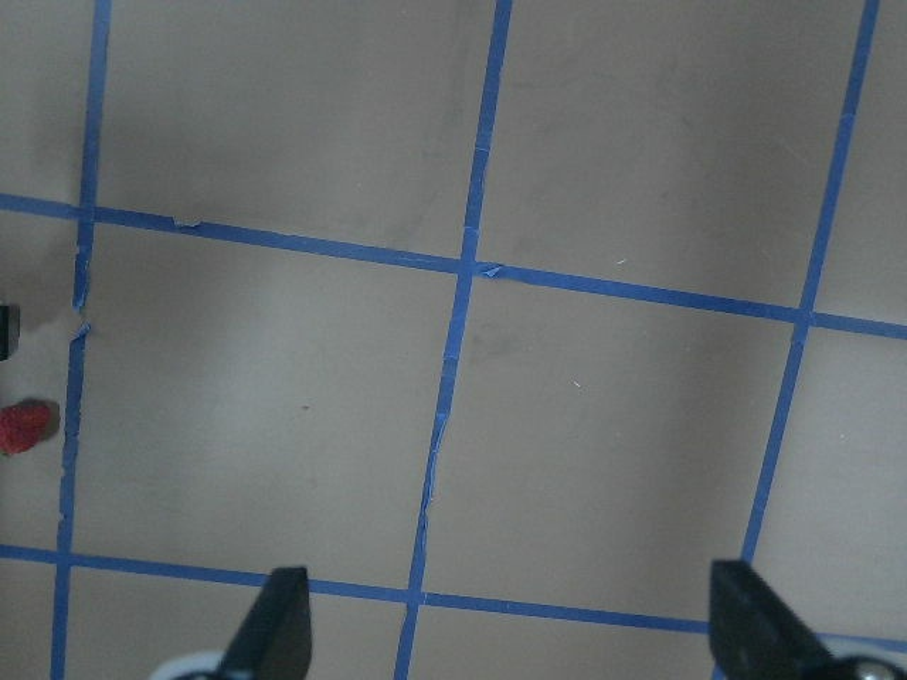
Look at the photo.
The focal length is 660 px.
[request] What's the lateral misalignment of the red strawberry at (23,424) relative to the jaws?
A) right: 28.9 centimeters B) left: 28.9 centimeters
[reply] B) left: 28.9 centimeters
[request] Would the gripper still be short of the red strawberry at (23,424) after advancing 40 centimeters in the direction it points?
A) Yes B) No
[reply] B) No
